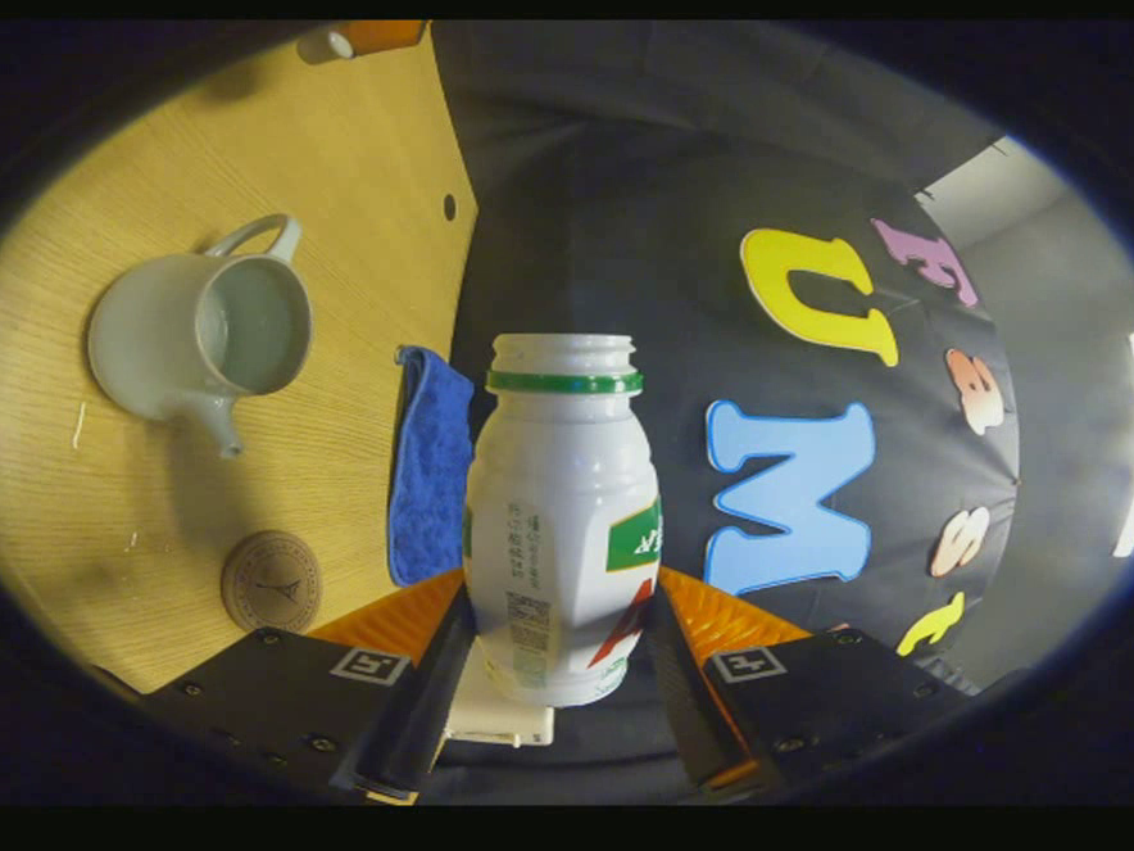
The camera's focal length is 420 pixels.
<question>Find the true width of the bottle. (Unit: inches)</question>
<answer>2.0 inches</answer>
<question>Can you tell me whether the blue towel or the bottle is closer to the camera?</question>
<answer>the bottle</answer>
